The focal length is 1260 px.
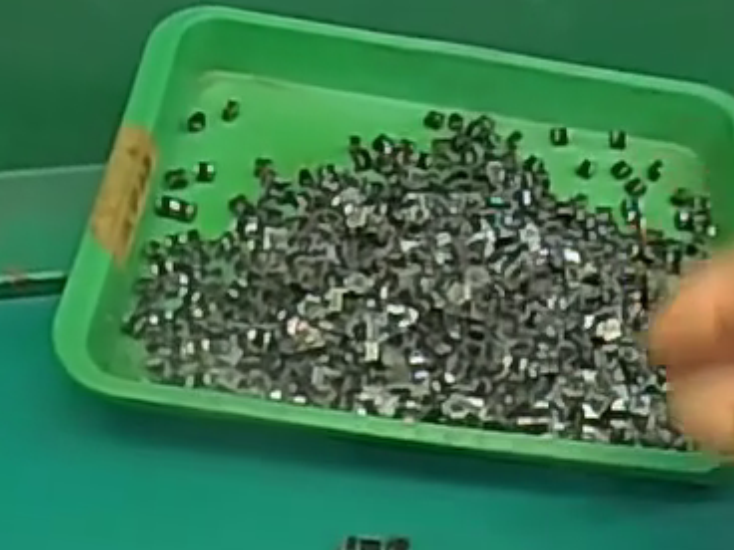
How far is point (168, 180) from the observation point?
0.422 meters

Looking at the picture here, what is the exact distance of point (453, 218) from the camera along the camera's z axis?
41.0 cm

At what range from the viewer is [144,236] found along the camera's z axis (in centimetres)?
40.5

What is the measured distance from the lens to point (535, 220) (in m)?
0.417

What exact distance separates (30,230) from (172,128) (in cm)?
5.9

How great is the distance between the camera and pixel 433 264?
389mm

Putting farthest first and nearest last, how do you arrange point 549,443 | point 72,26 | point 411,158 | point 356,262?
point 72,26 → point 411,158 → point 356,262 → point 549,443

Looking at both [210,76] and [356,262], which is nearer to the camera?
[356,262]

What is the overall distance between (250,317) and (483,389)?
74 millimetres

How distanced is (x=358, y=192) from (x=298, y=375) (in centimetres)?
7.8

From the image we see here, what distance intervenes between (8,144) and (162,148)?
0.078 meters

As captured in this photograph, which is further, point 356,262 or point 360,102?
point 360,102

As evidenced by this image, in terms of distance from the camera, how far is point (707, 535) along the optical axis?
34.6 cm

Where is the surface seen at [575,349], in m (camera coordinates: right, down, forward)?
(0.062, 0.022, 0.376)

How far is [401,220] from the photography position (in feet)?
1.333

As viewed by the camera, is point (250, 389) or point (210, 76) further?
point (210, 76)

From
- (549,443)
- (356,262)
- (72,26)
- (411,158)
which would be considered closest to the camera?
(549,443)

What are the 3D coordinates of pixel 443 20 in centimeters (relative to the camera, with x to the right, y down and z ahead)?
(3.3, -10.8, 53.6)

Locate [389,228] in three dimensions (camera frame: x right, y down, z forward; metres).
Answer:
(0.007, -0.015, 0.402)

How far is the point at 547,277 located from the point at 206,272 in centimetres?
10.6

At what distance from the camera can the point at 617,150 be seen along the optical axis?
0.455m

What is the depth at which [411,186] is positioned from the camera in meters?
0.424

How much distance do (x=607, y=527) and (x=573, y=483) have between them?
0.015m
